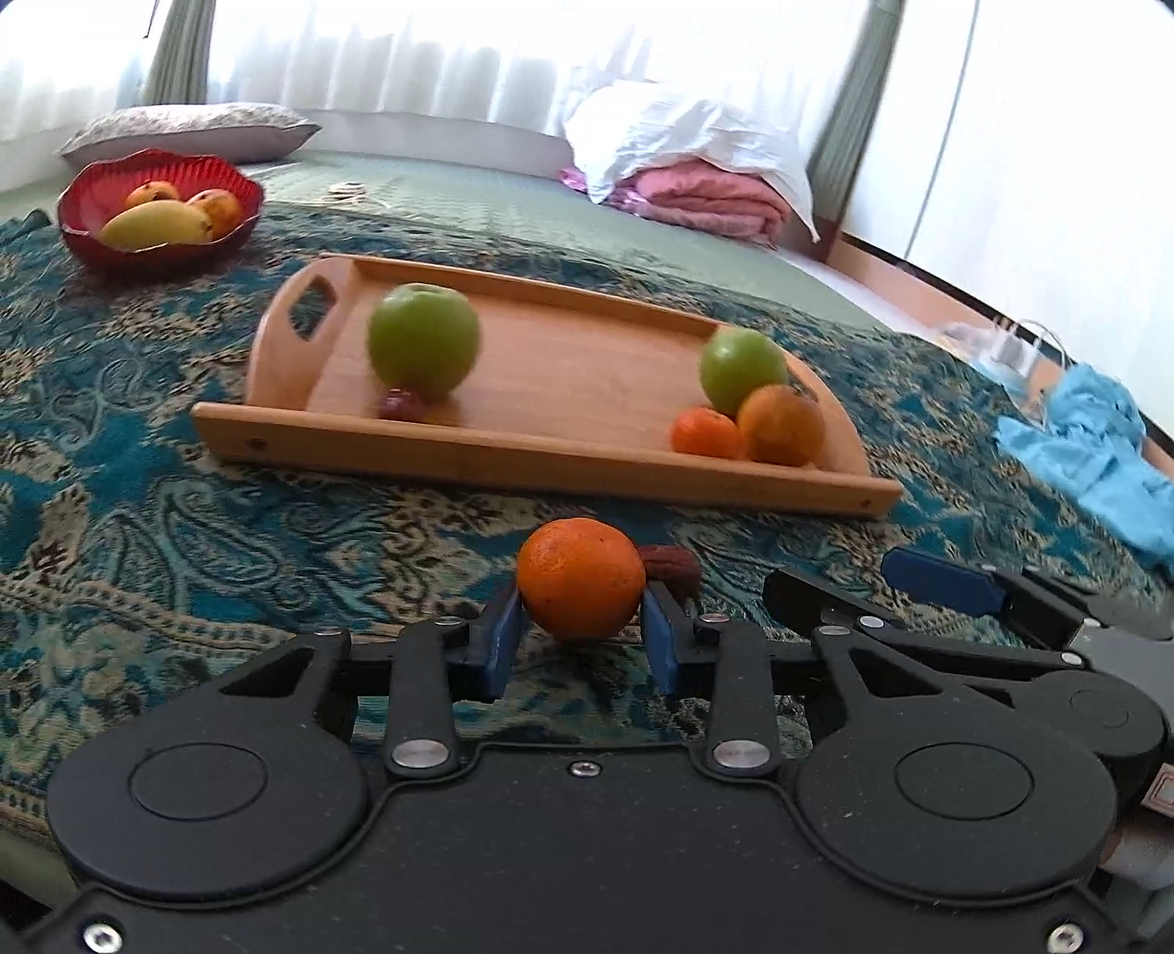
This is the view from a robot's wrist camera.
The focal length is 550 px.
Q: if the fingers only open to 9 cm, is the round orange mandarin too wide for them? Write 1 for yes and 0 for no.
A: 0
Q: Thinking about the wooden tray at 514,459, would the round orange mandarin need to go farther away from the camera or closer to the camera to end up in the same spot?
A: farther
